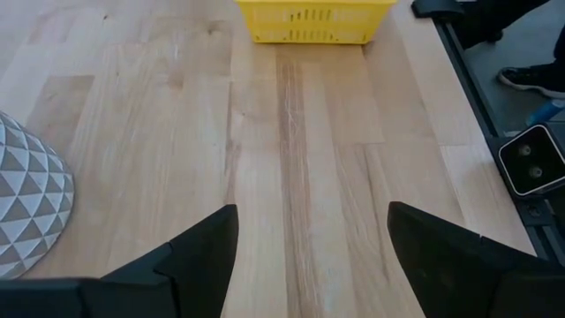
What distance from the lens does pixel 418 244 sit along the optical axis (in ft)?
0.280

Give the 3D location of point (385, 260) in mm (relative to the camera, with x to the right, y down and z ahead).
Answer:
(72, 71, 206)

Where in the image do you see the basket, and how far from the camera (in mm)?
[313,22], 285 mm

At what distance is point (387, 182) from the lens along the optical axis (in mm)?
235

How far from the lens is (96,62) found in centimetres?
30.1

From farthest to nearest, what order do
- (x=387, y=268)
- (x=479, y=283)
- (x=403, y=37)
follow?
(x=403, y=37) > (x=387, y=268) > (x=479, y=283)

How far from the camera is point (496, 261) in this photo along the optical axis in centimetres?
6.1

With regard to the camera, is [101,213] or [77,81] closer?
[101,213]

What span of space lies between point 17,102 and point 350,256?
1.112 ft

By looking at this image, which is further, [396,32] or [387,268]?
[396,32]

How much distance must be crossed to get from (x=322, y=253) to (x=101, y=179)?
0.623 feet

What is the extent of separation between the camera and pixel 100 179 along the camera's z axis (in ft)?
0.775

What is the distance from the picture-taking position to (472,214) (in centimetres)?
22.1

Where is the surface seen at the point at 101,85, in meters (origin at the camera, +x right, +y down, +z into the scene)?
(-0.184, -0.077, 0.285)

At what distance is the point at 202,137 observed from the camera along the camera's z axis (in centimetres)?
25.6

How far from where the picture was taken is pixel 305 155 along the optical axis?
0.810ft

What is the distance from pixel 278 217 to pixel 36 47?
1.078ft

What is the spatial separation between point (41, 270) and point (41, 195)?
0.058 meters
